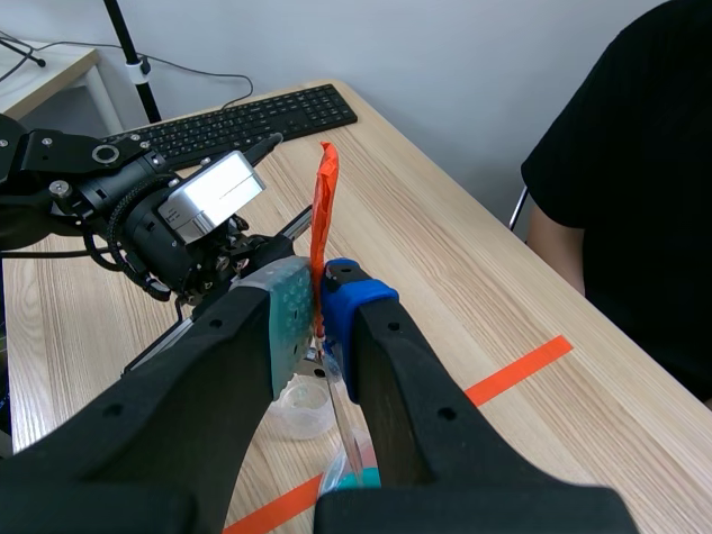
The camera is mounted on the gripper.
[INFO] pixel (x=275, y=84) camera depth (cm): 91
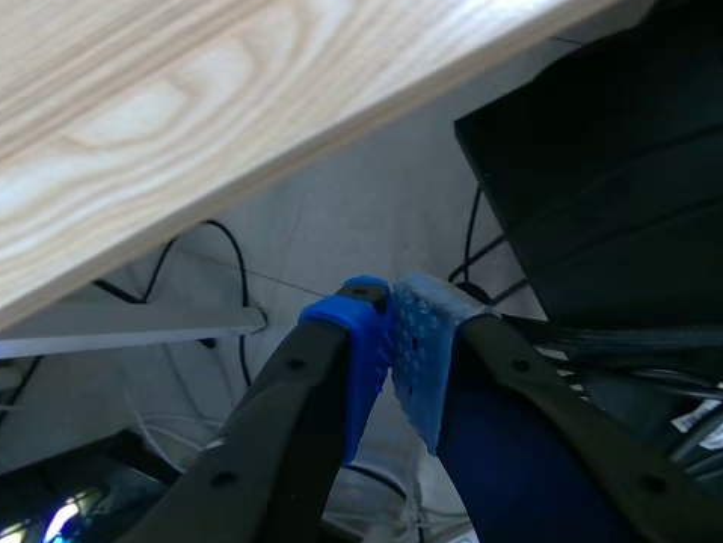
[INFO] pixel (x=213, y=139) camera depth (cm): 15
